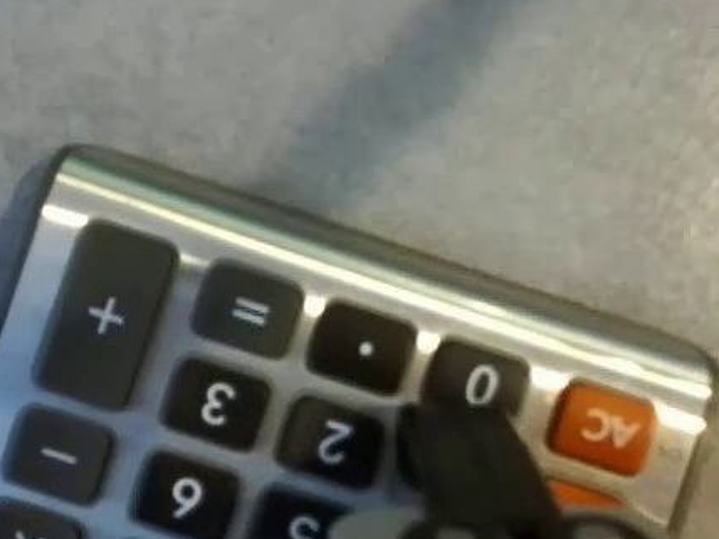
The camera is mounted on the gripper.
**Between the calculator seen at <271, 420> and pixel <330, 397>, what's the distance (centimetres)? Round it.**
1 cm

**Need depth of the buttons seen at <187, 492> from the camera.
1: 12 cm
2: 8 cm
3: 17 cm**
3

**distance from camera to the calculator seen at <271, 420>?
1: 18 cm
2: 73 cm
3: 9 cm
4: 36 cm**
1

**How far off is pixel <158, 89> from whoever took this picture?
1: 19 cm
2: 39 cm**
1

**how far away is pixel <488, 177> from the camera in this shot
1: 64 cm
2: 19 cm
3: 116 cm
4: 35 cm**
2

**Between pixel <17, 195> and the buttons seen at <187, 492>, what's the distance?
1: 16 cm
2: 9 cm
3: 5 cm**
3

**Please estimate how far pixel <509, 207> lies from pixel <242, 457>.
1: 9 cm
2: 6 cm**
2

